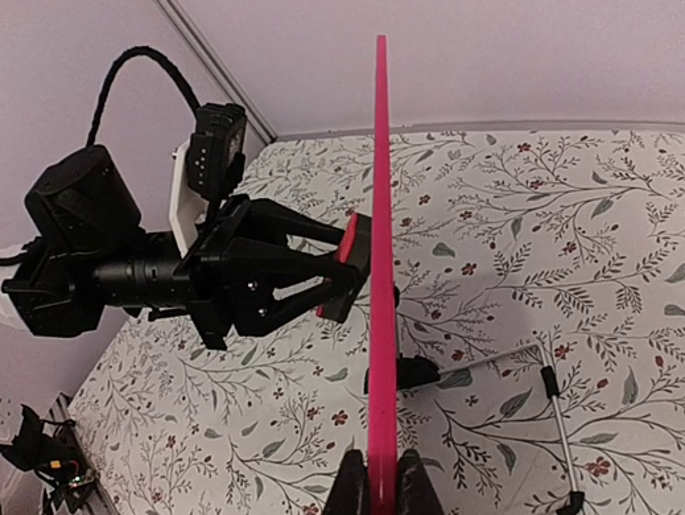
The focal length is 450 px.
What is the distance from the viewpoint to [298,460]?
0.412 meters

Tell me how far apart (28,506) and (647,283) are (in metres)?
0.979

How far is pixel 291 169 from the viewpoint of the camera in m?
0.822

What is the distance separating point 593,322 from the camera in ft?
1.117

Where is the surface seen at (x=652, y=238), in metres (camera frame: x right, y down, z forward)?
(0.290, -0.015, 0.351)

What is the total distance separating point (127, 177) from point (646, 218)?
0.872 metres

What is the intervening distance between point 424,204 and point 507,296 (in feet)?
0.629

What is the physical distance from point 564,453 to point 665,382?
0.317ft

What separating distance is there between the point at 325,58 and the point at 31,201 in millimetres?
573

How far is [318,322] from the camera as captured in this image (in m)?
0.523

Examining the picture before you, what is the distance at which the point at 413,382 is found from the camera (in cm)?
39.8

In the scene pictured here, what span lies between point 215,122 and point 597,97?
1.546ft

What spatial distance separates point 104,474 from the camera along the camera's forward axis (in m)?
0.547

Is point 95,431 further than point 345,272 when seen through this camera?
Yes

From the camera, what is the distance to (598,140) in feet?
1.517

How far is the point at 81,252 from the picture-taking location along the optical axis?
27.7 centimetres

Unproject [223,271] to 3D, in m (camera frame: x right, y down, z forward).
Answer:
(-0.071, 0.009, 0.264)

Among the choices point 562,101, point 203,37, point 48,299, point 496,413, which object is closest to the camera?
point 48,299

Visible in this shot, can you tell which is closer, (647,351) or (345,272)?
(345,272)

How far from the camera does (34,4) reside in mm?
615

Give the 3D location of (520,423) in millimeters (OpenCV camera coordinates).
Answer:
(140, 134, 324)

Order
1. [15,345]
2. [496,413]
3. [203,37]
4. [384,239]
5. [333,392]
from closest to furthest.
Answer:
[384,239] → [496,413] → [333,392] → [15,345] → [203,37]
